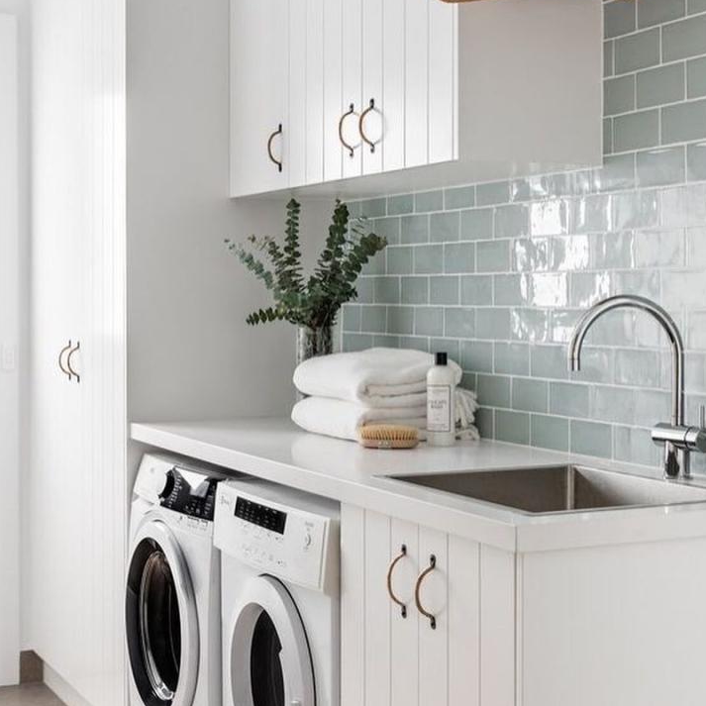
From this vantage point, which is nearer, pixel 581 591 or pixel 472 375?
pixel 581 591

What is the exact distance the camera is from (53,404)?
158 inches

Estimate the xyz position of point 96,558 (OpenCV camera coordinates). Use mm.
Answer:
(-714, 574, 3653)

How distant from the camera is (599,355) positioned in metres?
2.69

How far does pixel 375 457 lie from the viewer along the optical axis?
269 centimetres

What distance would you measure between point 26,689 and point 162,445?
57.7 inches

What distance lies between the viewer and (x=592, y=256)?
8.85 feet

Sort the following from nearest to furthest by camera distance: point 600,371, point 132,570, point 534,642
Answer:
point 534,642 → point 600,371 → point 132,570

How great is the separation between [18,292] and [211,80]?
1153 millimetres

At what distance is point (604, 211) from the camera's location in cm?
266

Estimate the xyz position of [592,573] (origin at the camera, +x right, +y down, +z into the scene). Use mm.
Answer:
(350, 323, 1916)

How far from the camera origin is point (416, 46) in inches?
102

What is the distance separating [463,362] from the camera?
10.4ft

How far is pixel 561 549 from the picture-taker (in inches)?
74.0

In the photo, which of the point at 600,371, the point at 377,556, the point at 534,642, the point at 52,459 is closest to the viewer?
the point at 534,642

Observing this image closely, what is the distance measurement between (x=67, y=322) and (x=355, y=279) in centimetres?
93

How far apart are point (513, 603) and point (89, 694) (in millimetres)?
2172

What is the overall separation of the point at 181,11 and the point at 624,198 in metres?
1.45

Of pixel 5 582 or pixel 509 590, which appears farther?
pixel 5 582

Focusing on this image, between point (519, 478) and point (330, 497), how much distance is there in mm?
381

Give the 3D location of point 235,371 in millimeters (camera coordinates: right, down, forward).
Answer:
(-323, 52, 3598)

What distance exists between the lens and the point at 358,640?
7.62 ft
